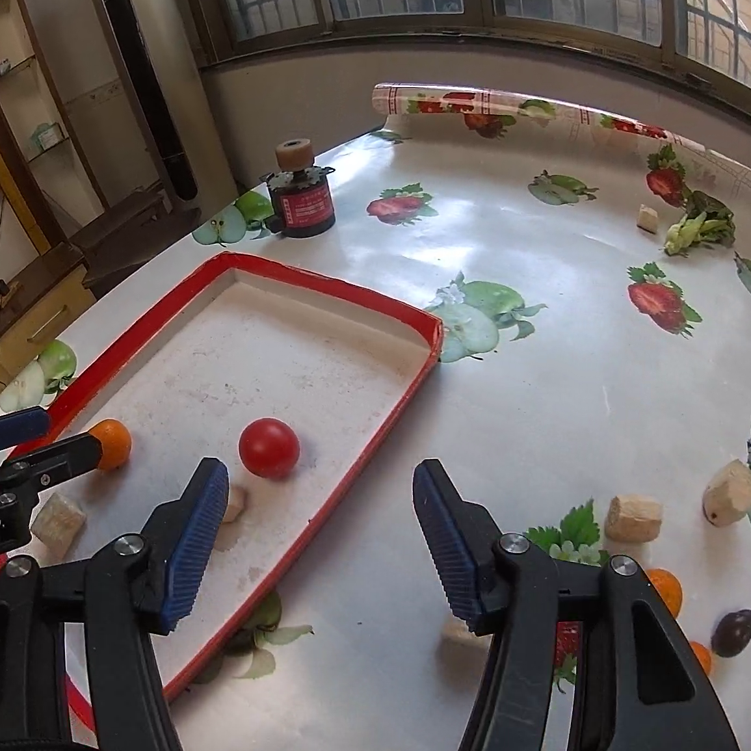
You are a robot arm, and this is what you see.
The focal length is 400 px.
The width of the red tomato seen at (269,448) is 0.032 m.
As far as I can tell, the tray seen at (255,336) is 0.290 m from the camera.
In the real scene, the red tomato seen at (269,448) and the tray seen at (255,336) are separated by 0.113 m, point to point.
The red tomato seen at (269,448) has a depth from the camera of 0.198 m.
